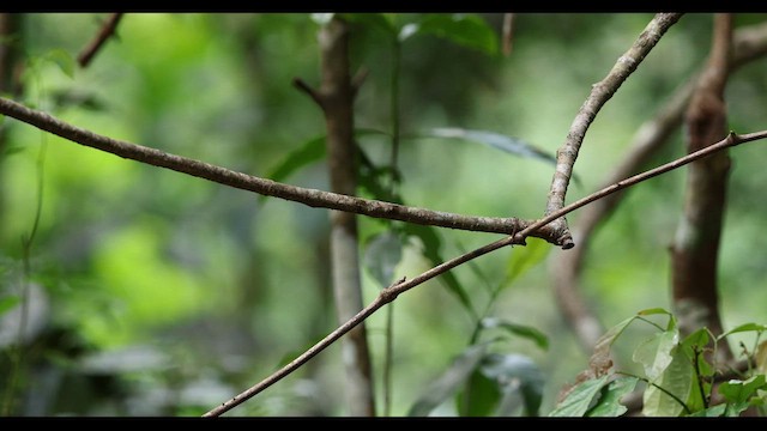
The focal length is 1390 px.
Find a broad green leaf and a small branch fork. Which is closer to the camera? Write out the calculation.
Broad green leaf: pixel (460, 30), depth ≈ 184.5 cm
Small branch fork: pixel (591, 114), depth ≈ 127.5 cm
Compare the depths: 127.5 < 184.5
Closer to the camera: small branch fork
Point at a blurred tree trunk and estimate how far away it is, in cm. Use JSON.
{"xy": [344, 223], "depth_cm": 183.1}
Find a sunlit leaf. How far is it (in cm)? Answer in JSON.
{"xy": [493, 141], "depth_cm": 181.1}
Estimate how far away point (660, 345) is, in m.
1.363
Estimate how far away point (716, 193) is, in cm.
194.8
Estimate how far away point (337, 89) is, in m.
1.859
